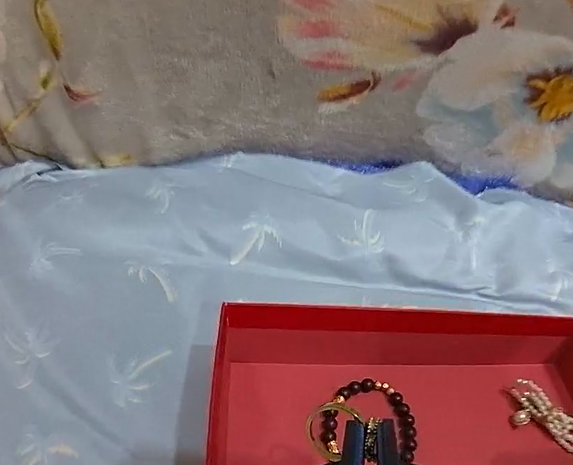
[request] Say the depth of point x=317, y=103.
[reply] Roughly 0.396 m.
[request] Tell me the distance between the camera and the shallow red tray at x=405, y=316.
[reply] The depth is 0.240 m.
[request] Next: depth of the grey floral blanket at x=440, y=3 minus depth of the sheet at x=53, y=355.
[reply] Looks like 0.069 m.
[request] What's the distance to point x=350, y=14 from the camera position?
[reply] 0.331 m or so.
